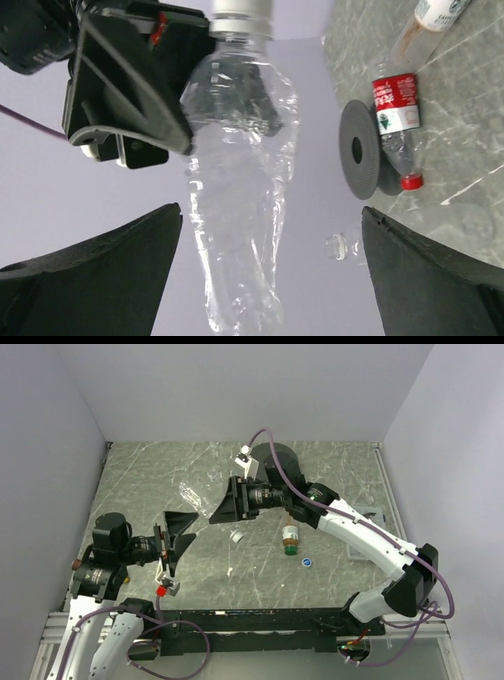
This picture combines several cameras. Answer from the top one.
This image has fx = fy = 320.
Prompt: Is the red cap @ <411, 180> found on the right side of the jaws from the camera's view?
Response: yes

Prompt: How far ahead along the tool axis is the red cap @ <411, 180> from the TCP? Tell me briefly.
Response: Around 0.248 m forward.

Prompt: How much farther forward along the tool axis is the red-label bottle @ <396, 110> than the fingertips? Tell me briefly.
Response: Approx. 0.317 m.

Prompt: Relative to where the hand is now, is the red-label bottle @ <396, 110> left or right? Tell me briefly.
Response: Right, that's it.

